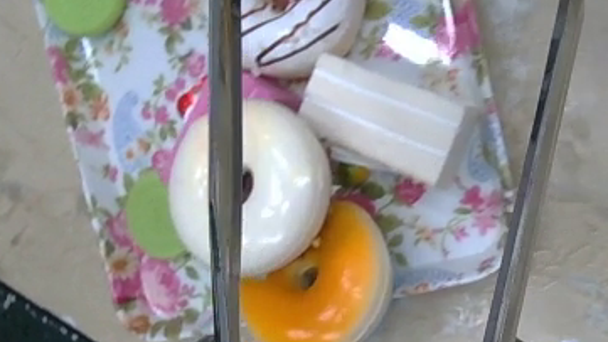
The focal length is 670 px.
### If the robot exchanged the positions of the white block at (386, 120) and the white donut at (250, 187), would the white donut at (250, 187) appear on the left or right of the white block at (386, 120)?
Right.

### If rows were numbered upward starting from the bottom edge, which of the white donut at (250, 187) or the orange donut at (319, 297) would be in a lower-numbered row?
The orange donut.

### Suppose someone rolled the white block at (386, 120) directly at the white donut at (250, 187). Would it head toward the right or left of the photo?
Left.

